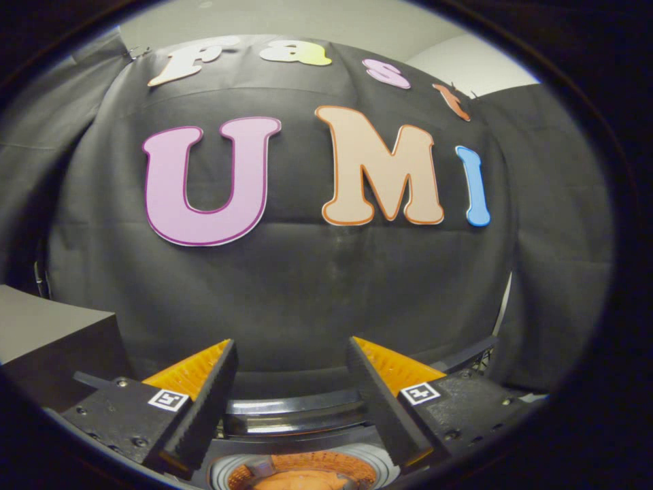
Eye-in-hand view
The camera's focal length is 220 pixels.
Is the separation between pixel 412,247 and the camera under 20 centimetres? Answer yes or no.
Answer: no
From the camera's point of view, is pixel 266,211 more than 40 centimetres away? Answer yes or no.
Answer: no
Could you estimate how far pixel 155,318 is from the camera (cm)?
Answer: around 24.7 centimetres
